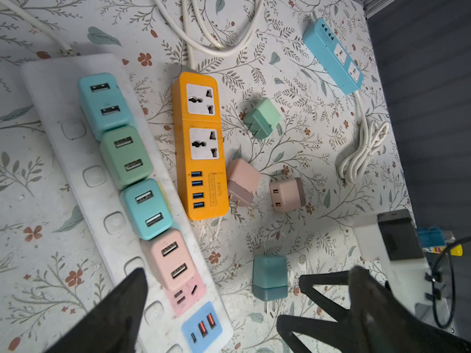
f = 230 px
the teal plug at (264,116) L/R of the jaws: Right
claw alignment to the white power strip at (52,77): 16.5 cm left, then 5.2 cm up
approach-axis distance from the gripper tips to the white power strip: 13.6 cm
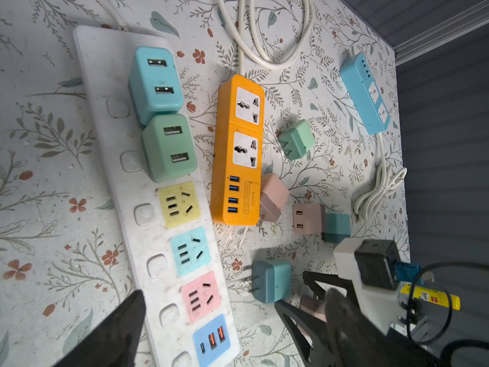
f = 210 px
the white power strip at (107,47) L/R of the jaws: Left
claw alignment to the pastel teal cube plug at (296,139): 8.8 cm right, then 0.8 cm up
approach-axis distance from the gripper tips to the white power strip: 13.0 cm
